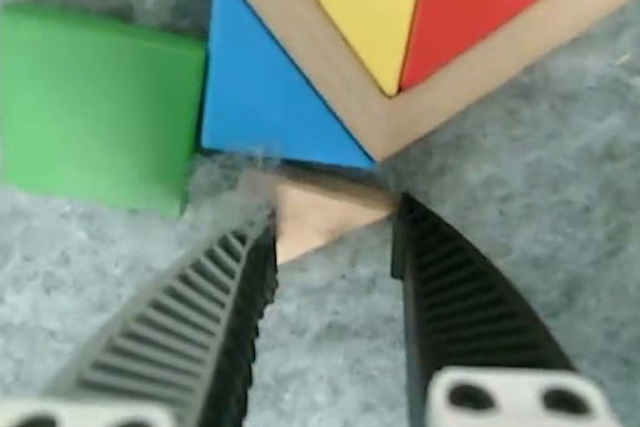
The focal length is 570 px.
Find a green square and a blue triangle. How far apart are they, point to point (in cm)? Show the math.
Green square: at (95, 105), depth ≈ 9.8 cm
Blue triangle: at (266, 86), depth ≈ 9.9 cm
Difference across the image ≈ 2.9 cm
Depth difference = 9.9 − 9.8 = 0.1 cm
Distance = √(difference across the image² + depth difference²) = √(2.9² + 0.1²) = 2.9 cm
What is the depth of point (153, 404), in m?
0.07
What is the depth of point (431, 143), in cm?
11.3
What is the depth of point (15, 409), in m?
0.07
